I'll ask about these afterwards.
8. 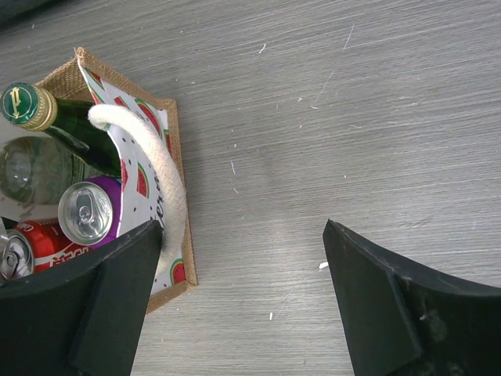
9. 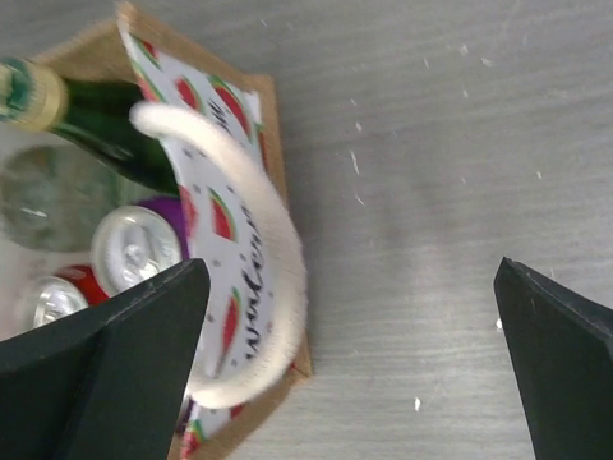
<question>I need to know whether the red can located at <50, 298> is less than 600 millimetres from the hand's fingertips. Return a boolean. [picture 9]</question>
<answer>True</answer>
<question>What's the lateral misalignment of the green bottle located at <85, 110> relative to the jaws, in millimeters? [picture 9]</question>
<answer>120 left</answer>
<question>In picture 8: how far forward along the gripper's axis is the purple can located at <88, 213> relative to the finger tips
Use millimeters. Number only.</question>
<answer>69</answer>
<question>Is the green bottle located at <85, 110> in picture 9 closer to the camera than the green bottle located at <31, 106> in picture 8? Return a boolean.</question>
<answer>False</answer>
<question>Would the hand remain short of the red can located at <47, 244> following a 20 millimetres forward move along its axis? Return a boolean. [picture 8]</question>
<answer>True</answer>
